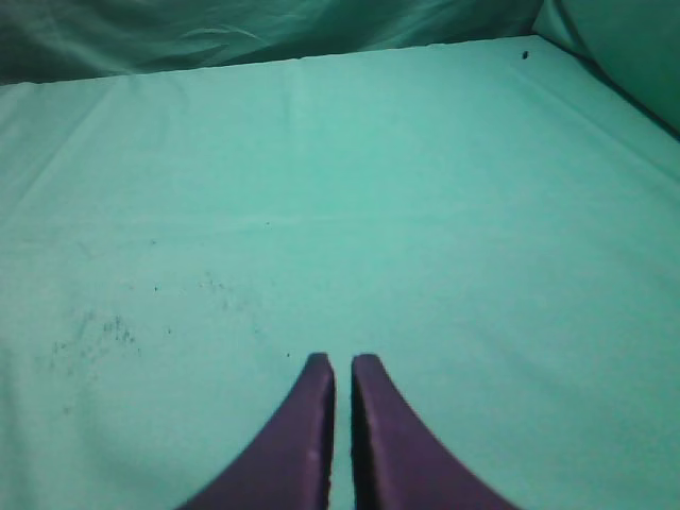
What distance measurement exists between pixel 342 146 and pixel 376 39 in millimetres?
259

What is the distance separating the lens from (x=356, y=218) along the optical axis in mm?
376

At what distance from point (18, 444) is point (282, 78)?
0.456m

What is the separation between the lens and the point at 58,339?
0.314 m

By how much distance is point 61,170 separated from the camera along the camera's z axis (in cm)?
48.4

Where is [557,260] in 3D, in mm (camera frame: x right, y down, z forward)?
(131, 15, 319)

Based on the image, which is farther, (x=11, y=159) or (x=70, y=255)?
(x=11, y=159)

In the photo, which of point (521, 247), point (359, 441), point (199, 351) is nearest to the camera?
point (359, 441)

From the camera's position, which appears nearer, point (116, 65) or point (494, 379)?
point (494, 379)

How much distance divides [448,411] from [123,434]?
15.9 cm

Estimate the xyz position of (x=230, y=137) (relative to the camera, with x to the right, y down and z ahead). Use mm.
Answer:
(-107, -94, 500)

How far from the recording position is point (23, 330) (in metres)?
0.323

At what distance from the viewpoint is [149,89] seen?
618mm

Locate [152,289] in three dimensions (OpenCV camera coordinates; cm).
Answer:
(-12.3, 3.5, 34.0)

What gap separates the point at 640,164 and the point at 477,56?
0.259 metres

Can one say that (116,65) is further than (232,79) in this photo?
Yes

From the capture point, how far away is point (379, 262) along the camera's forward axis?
335 millimetres

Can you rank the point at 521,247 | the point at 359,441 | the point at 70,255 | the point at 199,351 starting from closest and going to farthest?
the point at 359,441 → the point at 199,351 → the point at 521,247 → the point at 70,255

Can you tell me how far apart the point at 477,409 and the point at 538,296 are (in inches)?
3.30

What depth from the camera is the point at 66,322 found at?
1.064ft

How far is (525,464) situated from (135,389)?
196mm

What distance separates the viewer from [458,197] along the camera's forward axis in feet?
1.253

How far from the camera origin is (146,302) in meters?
0.331
